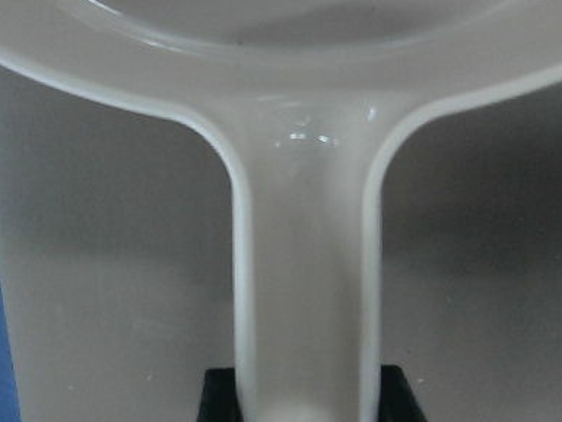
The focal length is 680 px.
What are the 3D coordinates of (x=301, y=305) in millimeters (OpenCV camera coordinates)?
(5, 22, 155)

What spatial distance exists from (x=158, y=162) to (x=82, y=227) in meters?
0.032

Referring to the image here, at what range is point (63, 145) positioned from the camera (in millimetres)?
205

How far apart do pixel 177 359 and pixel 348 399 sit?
0.088m

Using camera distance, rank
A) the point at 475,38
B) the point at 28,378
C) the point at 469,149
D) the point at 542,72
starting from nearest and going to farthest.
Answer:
1. the point at 542,72
2. the point at 475,38
3. the point at 469,149
4. the point at 28,378

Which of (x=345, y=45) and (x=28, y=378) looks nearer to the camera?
(x=345, y=45)

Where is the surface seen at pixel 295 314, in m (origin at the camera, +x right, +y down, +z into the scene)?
(0.003, 0.024, 0.155)

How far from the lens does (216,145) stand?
14.8 centimetres

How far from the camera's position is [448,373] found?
0.221 meters

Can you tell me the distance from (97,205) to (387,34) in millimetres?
99

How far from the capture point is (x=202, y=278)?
214mm

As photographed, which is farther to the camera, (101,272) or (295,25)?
(101,272)

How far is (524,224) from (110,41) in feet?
0.432

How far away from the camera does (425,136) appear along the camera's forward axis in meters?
0.203

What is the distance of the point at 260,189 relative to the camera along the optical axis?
5.99 inches

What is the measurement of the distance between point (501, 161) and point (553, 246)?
1.25 inches

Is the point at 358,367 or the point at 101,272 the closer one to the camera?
the point at 358,367

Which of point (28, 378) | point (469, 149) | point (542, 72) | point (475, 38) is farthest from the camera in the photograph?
point (28, 378)

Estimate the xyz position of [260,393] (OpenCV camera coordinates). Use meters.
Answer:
(-0.005, 0.040, 0.149)

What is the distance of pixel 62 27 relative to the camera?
17.7 cm

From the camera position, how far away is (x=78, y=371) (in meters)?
0.223

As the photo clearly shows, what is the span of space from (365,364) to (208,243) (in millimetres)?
81

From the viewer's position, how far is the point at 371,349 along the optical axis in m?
0.145
